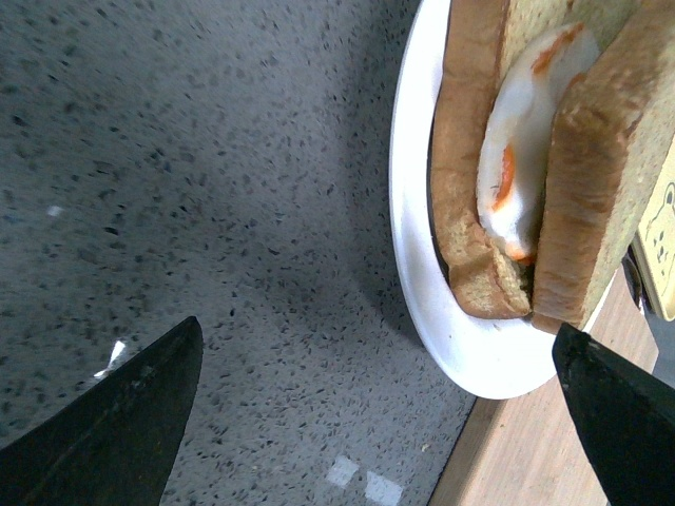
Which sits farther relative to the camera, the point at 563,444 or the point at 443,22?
the point at 563,444

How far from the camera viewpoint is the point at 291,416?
5.66 inches

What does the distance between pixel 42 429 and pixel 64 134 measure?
63 millimetres

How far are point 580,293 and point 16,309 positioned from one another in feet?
0.552

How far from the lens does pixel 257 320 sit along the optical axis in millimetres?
131

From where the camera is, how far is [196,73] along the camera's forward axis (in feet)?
0.359

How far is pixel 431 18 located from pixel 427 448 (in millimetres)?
178

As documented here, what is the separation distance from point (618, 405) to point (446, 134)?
0.305ft

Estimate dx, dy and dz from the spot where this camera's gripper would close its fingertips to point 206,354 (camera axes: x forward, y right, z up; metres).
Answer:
(0.019, -0.048, -0.009)

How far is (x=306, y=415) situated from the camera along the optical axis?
0.148 m

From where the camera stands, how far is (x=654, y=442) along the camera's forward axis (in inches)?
2.83

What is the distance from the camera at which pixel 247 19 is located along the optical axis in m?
0.117

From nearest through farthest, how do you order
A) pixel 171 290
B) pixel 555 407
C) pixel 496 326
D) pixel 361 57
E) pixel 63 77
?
pixel 63 77 < pixel 171 290 < pixel 361 57 < pixel 496 326 < pixel 555 407

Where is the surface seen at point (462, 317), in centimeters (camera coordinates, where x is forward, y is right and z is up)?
(16.9, 5.0, -2.4)

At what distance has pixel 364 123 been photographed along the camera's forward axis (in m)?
0.147

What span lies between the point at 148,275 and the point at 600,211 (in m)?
0.126

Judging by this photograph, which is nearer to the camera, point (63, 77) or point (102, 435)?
point (102, 435)

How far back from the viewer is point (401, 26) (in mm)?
153

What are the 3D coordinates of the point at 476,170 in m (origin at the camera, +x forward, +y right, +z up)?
(0.137, 0.045, 0.029)

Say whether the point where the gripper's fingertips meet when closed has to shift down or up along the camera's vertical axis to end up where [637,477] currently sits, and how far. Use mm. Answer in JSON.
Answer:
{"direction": "down", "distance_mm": 21}

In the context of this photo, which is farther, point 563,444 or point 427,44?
point 563,444

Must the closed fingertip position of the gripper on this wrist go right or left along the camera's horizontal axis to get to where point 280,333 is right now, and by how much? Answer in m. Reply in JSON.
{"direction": "left", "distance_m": 0.029}

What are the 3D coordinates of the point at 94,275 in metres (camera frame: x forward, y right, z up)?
(0.100, -0.058, -0.004)

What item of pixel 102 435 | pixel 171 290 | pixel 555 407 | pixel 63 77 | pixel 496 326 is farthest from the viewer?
pixel 555 407

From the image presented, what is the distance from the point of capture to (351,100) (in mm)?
143

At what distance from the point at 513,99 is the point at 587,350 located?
0.257 feet

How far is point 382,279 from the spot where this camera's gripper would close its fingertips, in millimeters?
63
